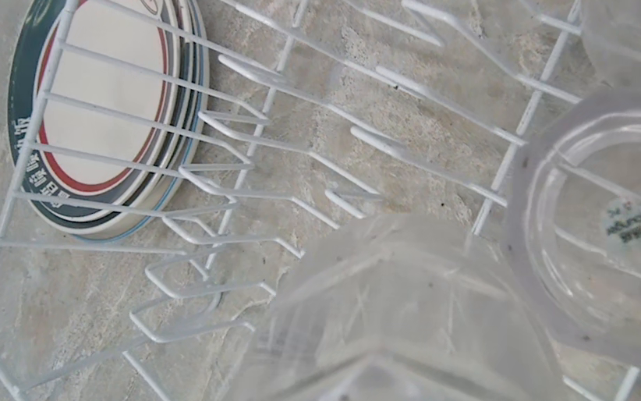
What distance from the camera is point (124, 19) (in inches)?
15.46

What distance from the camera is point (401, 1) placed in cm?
28.4

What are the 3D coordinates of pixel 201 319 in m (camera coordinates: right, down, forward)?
(-0.077, 0.074, 0.373)

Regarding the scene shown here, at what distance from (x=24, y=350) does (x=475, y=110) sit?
43.4cm

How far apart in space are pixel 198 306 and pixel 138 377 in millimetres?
78

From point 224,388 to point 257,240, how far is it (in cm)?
9.2

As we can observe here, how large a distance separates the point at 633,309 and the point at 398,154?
16.8cm

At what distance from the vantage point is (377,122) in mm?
297

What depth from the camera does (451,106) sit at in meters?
0.265

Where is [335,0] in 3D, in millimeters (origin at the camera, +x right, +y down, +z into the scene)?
(10, -115, 316)

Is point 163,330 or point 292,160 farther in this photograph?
point 163,330

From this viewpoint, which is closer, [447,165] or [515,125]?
[515,125]

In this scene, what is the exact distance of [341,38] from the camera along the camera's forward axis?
312 mm

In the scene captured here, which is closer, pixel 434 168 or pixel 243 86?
pixel 434 168

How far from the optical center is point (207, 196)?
0.374 metres

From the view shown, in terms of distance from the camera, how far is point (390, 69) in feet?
0.959

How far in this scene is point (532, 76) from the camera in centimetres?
24.5

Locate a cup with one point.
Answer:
(380, 350)
